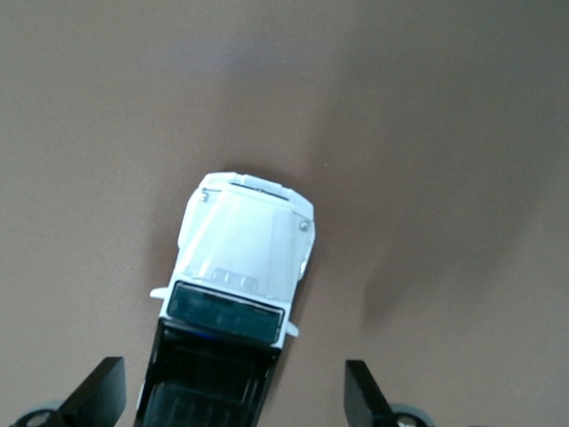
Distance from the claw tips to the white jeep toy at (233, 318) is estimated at 4.3 centimeters.
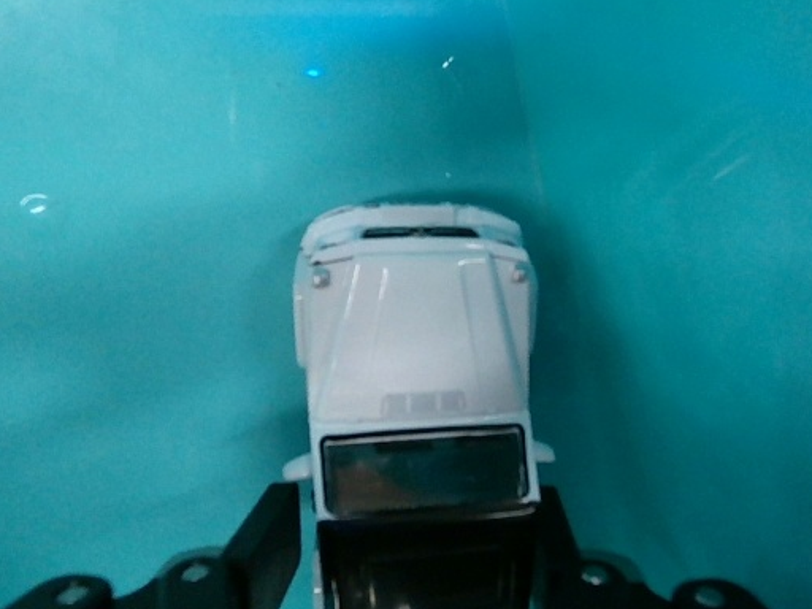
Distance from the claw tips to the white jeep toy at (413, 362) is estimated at 6.0 centimeters.
